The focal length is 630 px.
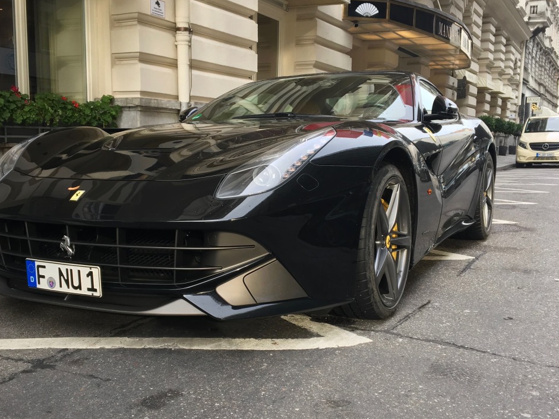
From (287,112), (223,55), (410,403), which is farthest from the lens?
(223,55)

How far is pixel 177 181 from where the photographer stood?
8.31 ft

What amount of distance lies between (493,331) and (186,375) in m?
1.51

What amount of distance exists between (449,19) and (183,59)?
366 inches

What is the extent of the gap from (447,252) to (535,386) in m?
2.77

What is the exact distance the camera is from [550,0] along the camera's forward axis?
158 feet

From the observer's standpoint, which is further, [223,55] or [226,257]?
[223,55]

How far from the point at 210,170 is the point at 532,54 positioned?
166 ft

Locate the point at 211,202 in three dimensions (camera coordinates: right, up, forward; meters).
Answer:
(-0.26, 0.02, 2.41)

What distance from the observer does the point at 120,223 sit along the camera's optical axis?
2425 mm

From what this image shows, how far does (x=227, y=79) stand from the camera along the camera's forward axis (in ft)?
33.5

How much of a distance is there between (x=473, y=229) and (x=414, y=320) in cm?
254

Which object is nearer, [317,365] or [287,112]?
[317,365]

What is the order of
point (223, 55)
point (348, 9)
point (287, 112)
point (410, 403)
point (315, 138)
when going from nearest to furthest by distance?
point (410, 403) < point (315, 138) < point (287, 112) < point (223, 55) < point (348, 9)

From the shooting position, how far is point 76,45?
8537 mm

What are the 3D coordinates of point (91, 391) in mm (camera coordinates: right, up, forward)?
(-677, -657, 2222)

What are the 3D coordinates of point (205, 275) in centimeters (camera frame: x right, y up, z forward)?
(-29, -26, 245)

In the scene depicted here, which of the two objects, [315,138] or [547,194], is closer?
[315,138]

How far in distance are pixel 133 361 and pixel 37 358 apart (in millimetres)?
401

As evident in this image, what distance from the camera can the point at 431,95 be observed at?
4425mm

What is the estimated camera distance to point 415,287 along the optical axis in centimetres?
385

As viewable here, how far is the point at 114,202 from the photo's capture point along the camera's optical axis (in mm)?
2506

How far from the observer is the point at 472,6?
2552 cm
